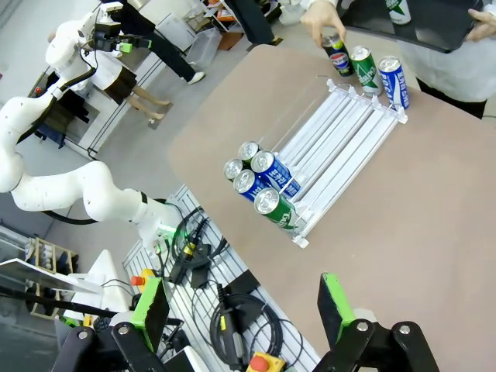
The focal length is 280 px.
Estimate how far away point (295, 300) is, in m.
0.55
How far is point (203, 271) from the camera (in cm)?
89.3
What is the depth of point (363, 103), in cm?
63.9
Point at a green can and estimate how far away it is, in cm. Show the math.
Location: (271, 204)
Edge pixels: (272, 221), (286, 200)
Span in pixels = √((286 - 272)² + (221 - 200)²) = 25 px
Physical span ≈ 4.6 cm
Distance = focal length · physical span / span in pixels = 280 · 4.6 / 25 = 51.5 cm
